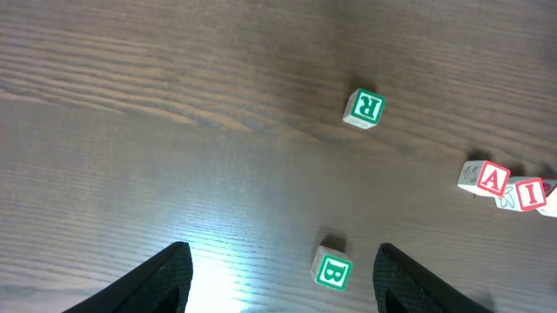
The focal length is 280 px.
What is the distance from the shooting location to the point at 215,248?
0.297m

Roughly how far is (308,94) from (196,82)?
12.2 centimetres

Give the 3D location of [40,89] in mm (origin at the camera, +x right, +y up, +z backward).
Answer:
(-254, 71, -295)

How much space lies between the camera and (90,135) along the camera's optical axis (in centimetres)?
29.5

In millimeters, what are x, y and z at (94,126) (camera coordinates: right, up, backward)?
(-197, 32, -296)

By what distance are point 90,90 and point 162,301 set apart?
30.1cm

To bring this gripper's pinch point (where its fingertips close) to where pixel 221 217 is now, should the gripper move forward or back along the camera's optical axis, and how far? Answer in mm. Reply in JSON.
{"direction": "forward", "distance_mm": 203}

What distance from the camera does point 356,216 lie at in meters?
0.306

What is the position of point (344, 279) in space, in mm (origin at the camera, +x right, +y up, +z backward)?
(61, -119, -272)

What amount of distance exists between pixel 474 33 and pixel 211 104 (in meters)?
0.311

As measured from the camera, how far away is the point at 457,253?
31.0 cm

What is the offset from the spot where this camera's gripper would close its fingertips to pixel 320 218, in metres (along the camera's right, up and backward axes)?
(0.044, -0.033, -0.209)

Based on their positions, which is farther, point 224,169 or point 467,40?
point 467,40

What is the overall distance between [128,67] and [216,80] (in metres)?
0.095

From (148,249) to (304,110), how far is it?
22.0cm

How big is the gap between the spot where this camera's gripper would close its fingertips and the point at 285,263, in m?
0.219

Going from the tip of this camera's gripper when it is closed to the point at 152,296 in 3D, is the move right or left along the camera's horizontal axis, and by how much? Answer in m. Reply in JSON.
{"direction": "left", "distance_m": 0.031}

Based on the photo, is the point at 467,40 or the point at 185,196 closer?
the point at 185,196

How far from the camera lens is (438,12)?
0.322m

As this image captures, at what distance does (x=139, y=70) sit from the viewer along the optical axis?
0.988 feet

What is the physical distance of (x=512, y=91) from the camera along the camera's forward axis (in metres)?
0.321

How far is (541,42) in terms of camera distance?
12.84 inches

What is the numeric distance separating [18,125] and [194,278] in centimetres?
24.4

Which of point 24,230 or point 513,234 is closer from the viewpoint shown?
point 24,230

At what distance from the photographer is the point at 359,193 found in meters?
0.307
